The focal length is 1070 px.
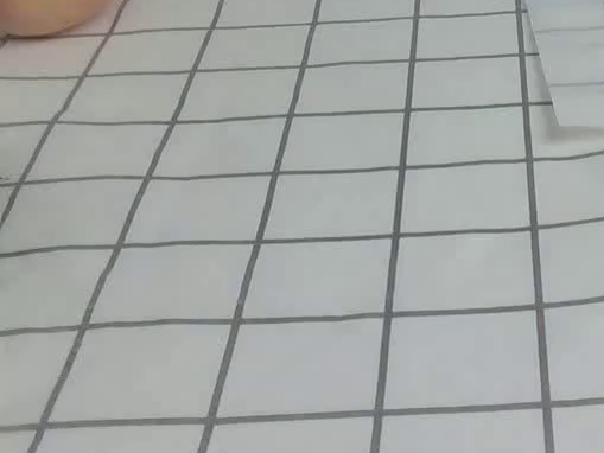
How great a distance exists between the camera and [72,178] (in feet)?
1.41

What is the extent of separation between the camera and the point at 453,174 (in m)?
0.39

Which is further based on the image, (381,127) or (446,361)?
(381,127)

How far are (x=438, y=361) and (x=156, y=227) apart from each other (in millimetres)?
126

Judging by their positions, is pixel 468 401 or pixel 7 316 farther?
pixel 7 316

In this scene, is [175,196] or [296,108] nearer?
[175,196]

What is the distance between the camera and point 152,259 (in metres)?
0.38

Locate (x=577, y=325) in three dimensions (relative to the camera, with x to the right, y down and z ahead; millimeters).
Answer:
(83, 30, 319)

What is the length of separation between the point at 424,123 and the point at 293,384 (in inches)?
5.52

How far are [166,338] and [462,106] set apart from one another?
156mm

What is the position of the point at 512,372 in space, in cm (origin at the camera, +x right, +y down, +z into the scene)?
(6.1, 4.3, 31.0)

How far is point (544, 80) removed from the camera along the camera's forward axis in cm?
43.3

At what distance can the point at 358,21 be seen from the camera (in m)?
0.50

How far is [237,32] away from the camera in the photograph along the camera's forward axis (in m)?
0.51

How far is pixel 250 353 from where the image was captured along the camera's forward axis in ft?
1.10

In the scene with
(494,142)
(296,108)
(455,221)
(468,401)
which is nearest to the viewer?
(468,401)

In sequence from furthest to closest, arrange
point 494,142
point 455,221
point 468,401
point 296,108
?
point 296,108 → point 494,142 → point 455,221 → point 468,401

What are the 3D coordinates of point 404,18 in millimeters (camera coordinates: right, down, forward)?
(47, -97, 495)

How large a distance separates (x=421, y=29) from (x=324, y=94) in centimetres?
6.5

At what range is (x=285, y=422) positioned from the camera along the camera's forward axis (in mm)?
312

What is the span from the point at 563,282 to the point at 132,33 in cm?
27.2

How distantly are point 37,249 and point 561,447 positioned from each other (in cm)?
20.2

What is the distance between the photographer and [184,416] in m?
0.32
